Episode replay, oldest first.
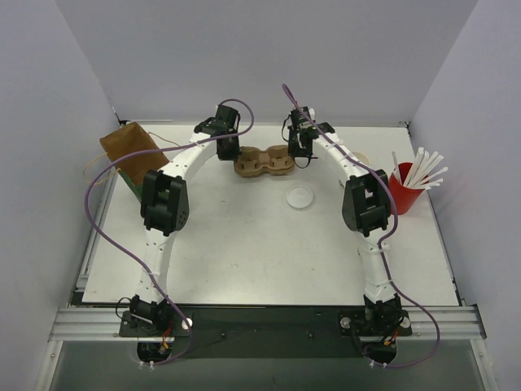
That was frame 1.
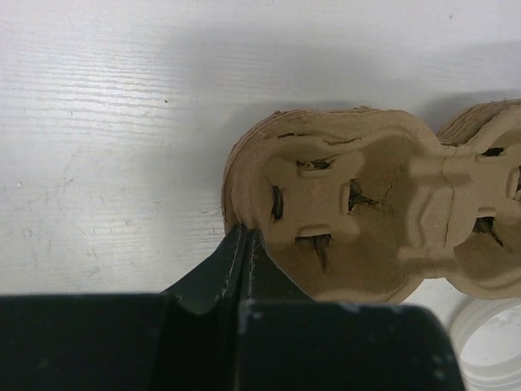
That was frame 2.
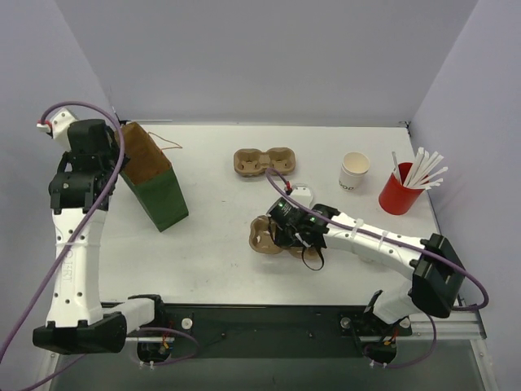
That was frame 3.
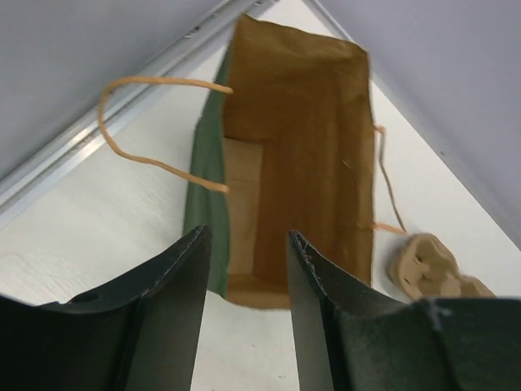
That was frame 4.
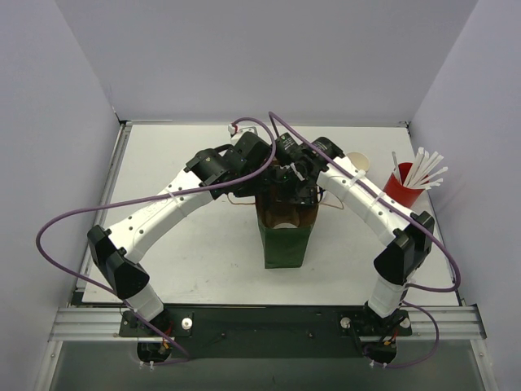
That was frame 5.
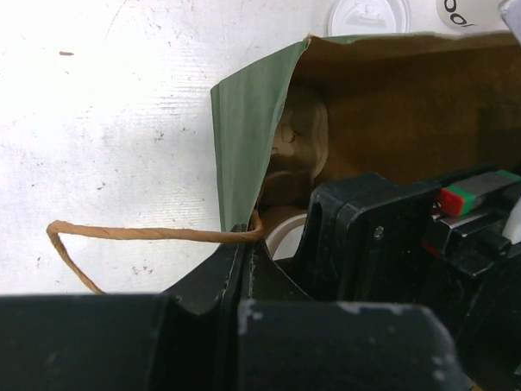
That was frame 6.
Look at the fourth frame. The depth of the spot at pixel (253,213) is 0.50m.
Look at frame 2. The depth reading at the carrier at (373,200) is 0.19m.
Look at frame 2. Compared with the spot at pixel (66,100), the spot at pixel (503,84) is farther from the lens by 0.04m.
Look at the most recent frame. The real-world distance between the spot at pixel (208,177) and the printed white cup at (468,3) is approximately 0.33m.
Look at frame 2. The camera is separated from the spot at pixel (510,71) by 0.21m.
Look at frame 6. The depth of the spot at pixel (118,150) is 0.35m.
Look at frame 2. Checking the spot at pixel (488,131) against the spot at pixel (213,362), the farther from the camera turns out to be the spot at pixel (488,131).
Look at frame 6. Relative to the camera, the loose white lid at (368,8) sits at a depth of 0.37m.
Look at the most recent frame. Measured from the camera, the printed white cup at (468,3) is 0.36m away.
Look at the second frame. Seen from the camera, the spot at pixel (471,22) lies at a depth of 0.20m.
